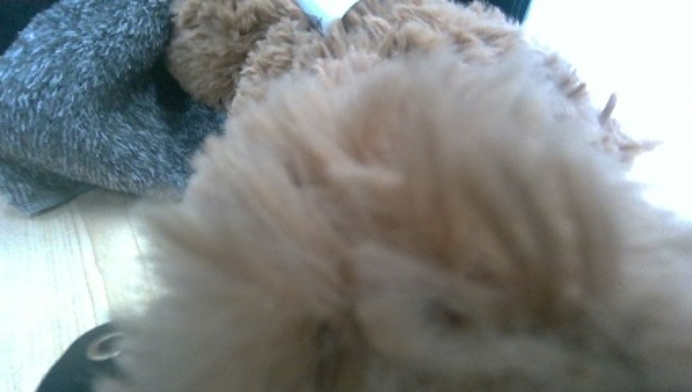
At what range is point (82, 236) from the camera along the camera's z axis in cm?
17.6

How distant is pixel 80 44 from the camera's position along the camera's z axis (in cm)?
16.7

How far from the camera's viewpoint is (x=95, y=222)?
183mm

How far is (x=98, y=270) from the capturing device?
16.0cm

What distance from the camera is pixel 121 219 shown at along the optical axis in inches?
7.37

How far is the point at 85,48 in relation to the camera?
6.57 inches

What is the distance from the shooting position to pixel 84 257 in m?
0.165

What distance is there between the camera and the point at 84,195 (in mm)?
201

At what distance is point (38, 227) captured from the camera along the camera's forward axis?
6.98 inches
